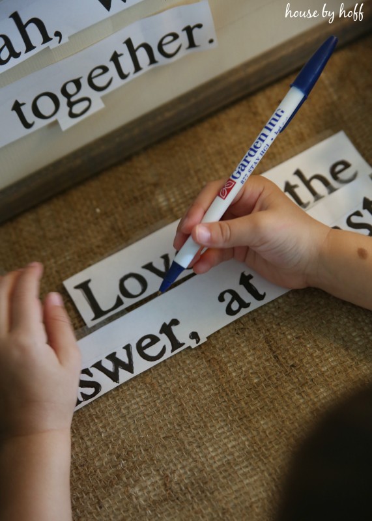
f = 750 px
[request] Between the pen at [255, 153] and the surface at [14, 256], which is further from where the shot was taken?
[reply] The surface at [14, 256]
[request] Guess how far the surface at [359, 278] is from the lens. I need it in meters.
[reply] 0.36 meters
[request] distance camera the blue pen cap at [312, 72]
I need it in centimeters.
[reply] 34 centimeters
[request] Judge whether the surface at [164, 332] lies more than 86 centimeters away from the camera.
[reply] No
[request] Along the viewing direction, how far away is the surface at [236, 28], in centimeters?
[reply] 38 centimeters
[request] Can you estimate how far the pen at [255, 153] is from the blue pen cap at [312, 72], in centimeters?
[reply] 4 centimeters
